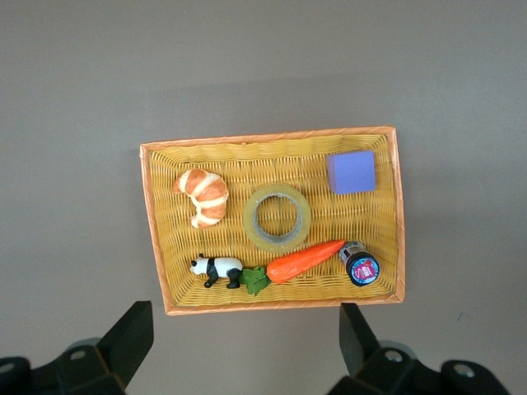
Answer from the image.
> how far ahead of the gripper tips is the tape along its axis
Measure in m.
0.363
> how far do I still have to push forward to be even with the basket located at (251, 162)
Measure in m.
0.394
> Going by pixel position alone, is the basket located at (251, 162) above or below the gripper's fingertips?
above
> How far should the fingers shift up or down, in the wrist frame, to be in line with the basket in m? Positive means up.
0.094
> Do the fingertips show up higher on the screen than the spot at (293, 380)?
yes
